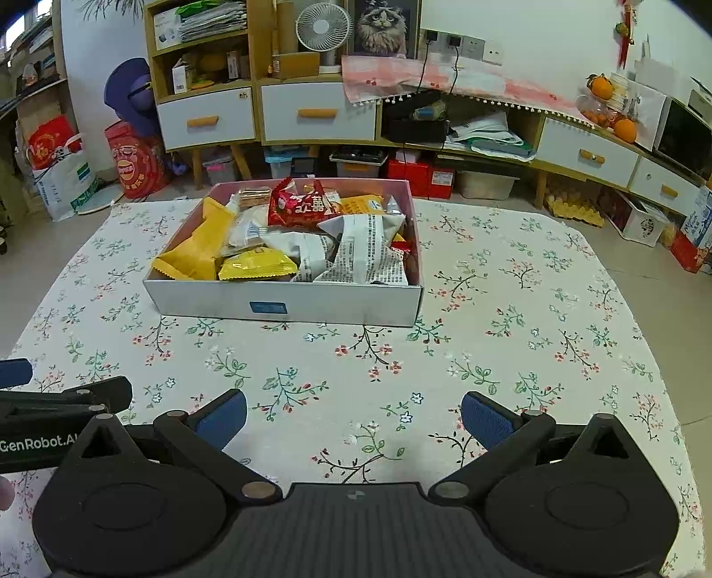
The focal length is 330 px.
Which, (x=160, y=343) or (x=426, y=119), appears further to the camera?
(x=426, y=119)

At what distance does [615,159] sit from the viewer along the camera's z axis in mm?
854

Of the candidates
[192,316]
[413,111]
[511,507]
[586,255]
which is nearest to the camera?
[511,507]

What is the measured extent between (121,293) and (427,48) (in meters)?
1.22

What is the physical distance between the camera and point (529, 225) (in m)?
0.42

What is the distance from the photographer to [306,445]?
21.2 cm

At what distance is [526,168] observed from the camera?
986 millimetres

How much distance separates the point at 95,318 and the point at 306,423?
0.914 feet

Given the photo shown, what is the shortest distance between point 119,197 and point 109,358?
1360 millimetres

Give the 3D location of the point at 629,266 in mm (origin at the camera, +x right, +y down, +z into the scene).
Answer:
(1031, -181, 930)

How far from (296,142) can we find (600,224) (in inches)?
49.08

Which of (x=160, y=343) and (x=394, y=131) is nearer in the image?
(x=160, y=343)

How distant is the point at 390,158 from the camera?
104.0cm

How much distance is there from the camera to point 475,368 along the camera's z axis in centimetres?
26.0

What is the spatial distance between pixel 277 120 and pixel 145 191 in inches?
27.10

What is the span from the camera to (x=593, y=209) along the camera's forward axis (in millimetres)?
1116

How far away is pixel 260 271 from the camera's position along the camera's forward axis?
0.854 ft

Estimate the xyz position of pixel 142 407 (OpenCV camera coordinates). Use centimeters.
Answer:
(-17.9, 7.8, 22.5)

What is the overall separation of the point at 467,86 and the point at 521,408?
98.2cm

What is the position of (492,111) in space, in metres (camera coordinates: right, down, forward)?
(0.457, -0.691, 0.903)

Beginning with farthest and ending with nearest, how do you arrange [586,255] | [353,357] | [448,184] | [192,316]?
[448,184] → [586,255] → [192,316] → [353,357]

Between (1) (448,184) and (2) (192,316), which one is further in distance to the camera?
(1) (448,184)

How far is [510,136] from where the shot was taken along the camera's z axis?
0.91 m
